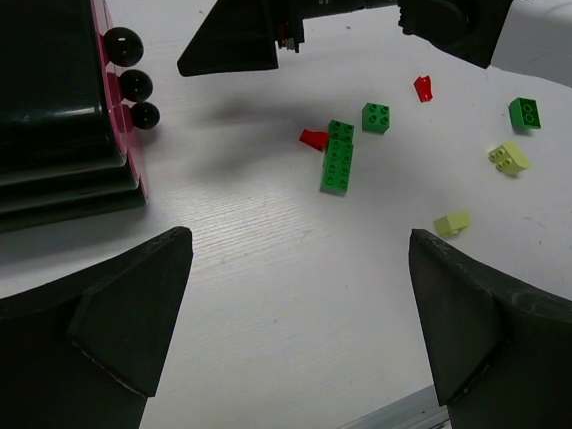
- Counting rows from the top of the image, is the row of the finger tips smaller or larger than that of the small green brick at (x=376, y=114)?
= larger
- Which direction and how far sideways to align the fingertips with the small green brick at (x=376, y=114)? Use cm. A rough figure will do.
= right by 9
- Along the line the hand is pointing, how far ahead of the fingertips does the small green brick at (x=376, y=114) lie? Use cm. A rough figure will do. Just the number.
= 33
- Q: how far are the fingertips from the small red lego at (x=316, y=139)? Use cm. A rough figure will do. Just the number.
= 35
